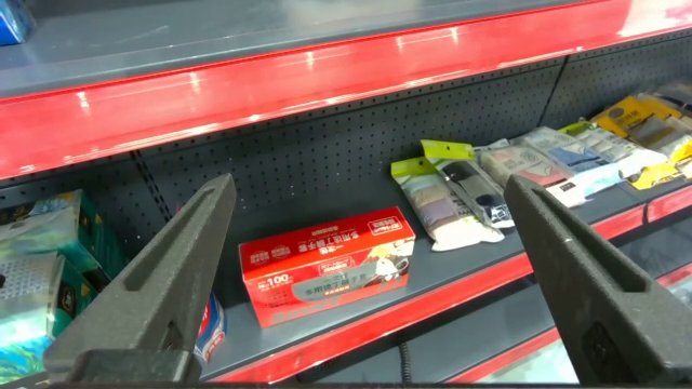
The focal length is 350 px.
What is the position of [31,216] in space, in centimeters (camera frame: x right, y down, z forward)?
(-39.5, 2.5, 43.3)

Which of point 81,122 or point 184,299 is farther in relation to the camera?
point 81,122

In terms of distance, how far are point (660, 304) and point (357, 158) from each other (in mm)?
676

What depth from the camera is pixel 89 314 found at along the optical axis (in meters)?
0.070

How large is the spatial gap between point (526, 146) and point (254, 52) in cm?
74.2

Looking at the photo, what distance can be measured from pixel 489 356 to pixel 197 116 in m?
0.932

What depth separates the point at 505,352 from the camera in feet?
2.965

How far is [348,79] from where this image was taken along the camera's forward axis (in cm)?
24.7

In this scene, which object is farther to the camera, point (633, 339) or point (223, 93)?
point (223, 93)

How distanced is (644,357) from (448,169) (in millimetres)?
649

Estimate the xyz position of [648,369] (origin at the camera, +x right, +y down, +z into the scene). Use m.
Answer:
(0.056, 0.032, 0.065)

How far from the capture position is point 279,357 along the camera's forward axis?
1.680ft

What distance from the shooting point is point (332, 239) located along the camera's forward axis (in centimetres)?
49.2

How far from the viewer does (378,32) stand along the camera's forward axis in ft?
0.794

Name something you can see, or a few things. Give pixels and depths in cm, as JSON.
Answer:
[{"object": "red box", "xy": [323, 265], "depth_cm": 47.4}]

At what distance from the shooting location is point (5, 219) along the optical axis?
0.423m

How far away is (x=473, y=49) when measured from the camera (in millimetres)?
274
